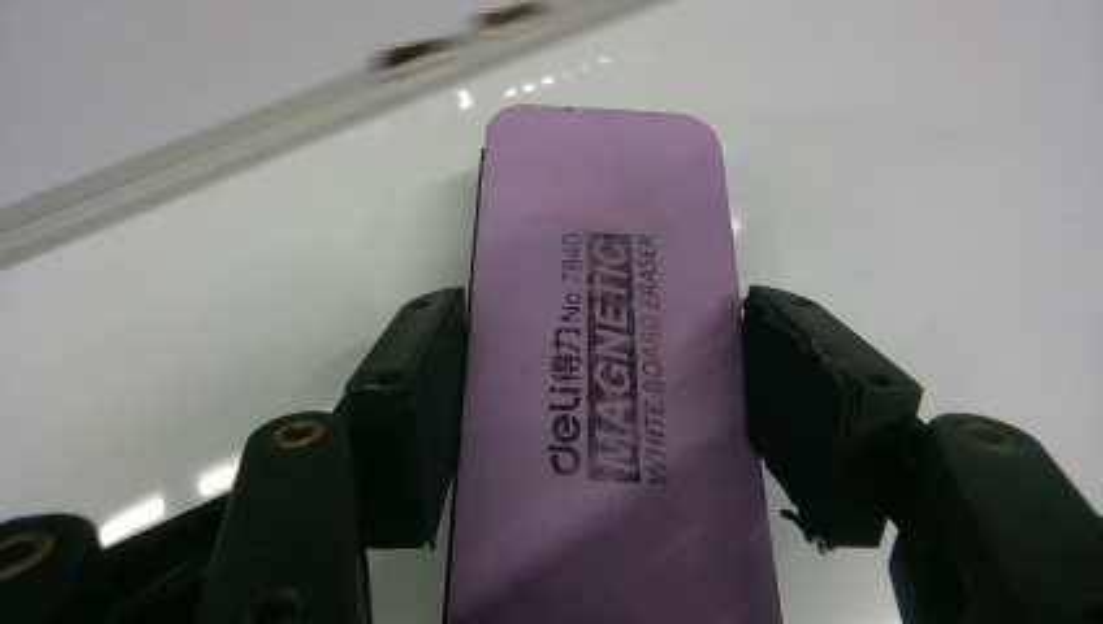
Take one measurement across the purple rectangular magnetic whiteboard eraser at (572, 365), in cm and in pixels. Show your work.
Physical size ≈ 4.3 cm
Edge pixels: (469, 365), (740, 365)
Size in pixels = 740 - 469 = 271 px
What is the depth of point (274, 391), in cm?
12.7
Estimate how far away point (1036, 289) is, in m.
0.14
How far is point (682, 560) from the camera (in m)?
0.08
